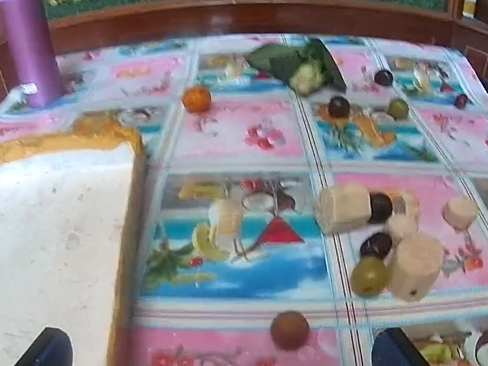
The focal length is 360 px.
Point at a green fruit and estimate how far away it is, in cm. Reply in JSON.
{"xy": [368, 276], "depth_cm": 20.3}
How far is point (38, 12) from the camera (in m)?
0.383
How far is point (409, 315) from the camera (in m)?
0.199
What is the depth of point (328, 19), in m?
1.081
